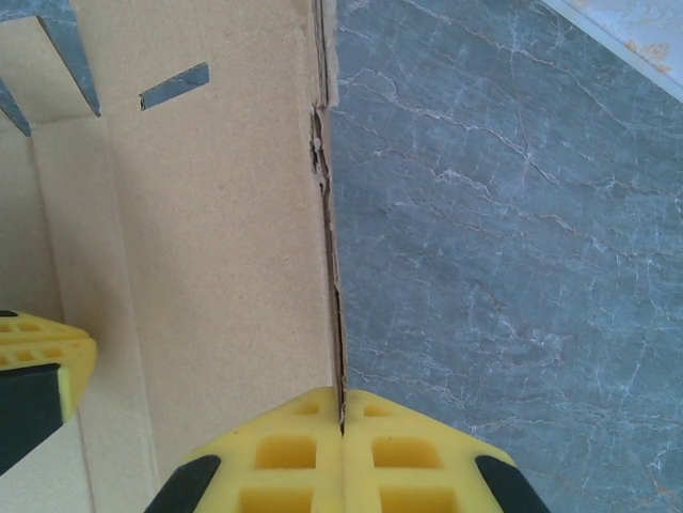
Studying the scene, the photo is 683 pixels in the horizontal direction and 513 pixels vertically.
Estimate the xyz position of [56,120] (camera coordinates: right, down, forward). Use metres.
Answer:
(-0.163, -0.075, 0.232)

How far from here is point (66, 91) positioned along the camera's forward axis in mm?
232

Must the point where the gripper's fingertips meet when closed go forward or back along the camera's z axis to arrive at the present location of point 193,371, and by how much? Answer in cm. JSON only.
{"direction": "forward", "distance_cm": 11.9}

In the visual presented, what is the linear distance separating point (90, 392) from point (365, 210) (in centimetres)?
20.1

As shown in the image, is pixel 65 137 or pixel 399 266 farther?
pixel 399 266

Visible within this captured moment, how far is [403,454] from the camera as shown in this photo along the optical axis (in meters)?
0.073

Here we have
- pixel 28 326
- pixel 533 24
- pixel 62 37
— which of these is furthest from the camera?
pixel 533 24

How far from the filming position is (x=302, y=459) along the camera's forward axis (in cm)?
7.3

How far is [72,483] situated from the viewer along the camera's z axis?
0.768 ft

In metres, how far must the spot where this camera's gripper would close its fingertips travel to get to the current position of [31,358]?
0.179

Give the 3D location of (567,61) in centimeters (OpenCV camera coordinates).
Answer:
(16.7, -14.4, 31.1)

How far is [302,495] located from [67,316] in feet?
0.773

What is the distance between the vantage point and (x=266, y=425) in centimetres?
7.4

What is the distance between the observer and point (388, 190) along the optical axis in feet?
0.965

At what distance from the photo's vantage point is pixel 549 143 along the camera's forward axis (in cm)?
30.7

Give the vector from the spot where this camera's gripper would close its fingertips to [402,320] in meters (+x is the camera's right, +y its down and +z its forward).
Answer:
(0.039, 0.012, 0.198)

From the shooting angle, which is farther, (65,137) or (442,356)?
(442,356)

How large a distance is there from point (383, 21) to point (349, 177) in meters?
0.117

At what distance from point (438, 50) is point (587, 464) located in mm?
320

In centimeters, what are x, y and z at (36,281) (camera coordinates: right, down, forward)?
(-17.7, 1.6, 23.7)

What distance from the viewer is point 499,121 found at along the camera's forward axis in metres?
0.304

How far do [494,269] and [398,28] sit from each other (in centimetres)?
18.7

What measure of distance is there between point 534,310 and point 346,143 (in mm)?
181

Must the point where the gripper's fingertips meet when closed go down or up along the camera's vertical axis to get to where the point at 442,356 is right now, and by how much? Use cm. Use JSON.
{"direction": "down", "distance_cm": 3.8}

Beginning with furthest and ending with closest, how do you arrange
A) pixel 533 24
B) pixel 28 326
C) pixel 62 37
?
pixel 533 24 > pixel 62 37 > pixel 28 326

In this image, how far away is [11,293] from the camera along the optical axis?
0.236 metres
